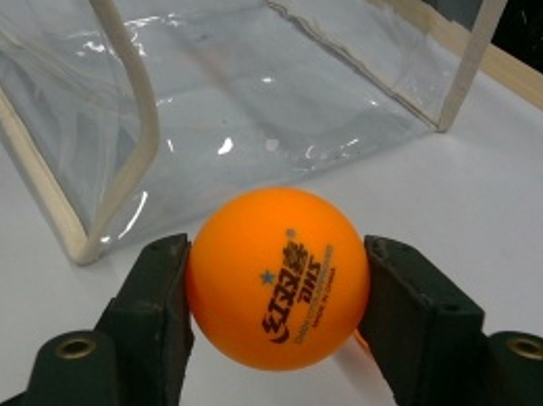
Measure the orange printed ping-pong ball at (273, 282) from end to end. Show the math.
Actual span ≈ 3.1 cm
Edge pixels: (212, 344), (342, 214)
Apparent span = √((342 − 212)² + (344 − 214)²) = 184 px
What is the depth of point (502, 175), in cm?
27.3
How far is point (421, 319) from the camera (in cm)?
6.8
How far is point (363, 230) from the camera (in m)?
0.23
